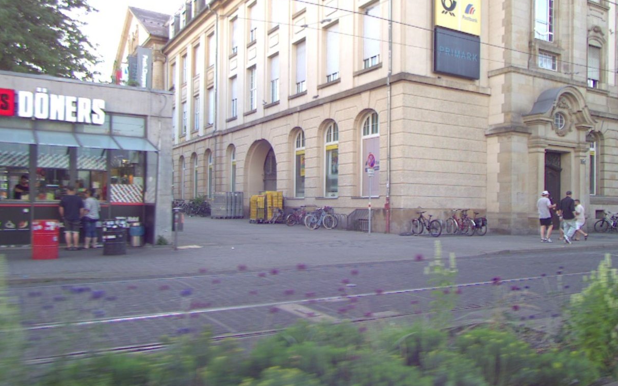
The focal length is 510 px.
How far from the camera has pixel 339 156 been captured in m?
26.5

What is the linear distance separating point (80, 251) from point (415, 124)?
1555 cm

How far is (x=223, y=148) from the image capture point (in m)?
40.3

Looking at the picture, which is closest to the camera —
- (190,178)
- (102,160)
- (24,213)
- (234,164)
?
(24,213)

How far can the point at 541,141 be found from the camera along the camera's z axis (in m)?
25.2

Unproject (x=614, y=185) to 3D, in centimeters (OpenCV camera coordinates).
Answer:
(1803, -41, 3036)

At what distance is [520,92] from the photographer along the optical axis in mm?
25063

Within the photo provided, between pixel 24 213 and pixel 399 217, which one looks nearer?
pixel 24 213

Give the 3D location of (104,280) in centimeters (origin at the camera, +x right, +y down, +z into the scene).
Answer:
(-342, 141, 841)

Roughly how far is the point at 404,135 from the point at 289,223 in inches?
271

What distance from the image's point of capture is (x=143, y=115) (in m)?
15.6

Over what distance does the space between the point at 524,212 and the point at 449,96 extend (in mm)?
6570

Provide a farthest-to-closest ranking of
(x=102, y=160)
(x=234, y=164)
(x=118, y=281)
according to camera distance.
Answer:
1. (x=234, y=164)
2. (x=102, y=160)
3. (x=118, y=281)

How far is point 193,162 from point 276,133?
55.6 feet

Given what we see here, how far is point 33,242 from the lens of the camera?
11828 mm

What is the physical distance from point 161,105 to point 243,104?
2164 centimetres

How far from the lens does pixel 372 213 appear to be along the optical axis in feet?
79.2

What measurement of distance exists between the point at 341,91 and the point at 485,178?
8355 mm

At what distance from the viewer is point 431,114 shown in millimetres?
23632

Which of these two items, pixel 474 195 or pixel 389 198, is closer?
pixel 389 198

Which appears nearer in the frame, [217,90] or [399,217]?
[399,217]

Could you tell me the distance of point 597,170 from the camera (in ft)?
97.5

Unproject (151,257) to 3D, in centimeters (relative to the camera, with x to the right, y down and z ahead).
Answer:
(-354, 140, 1131)
